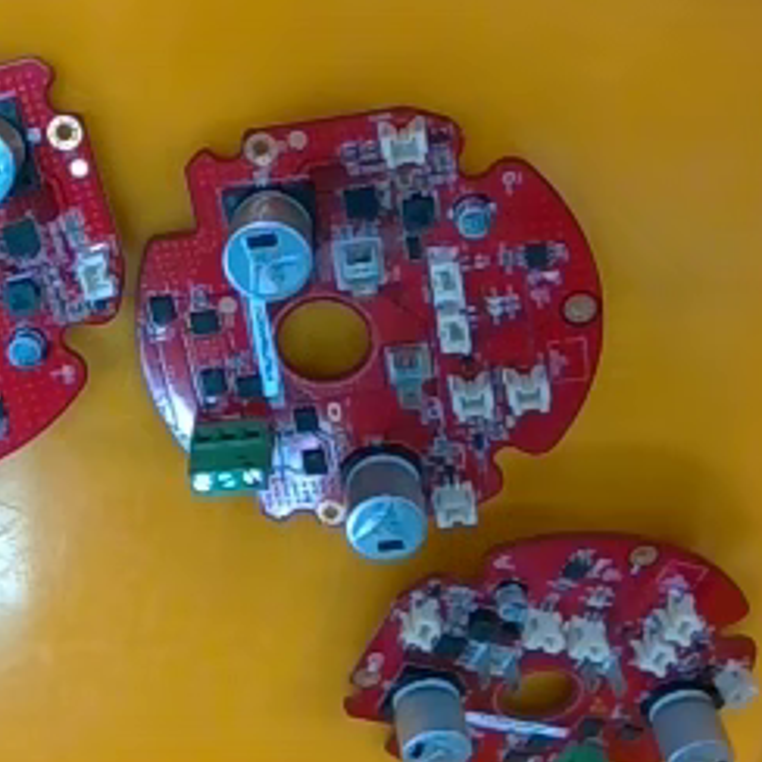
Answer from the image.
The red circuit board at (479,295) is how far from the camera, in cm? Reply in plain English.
The red circuit board at (479,295) sits about 23.8 centimeters away.
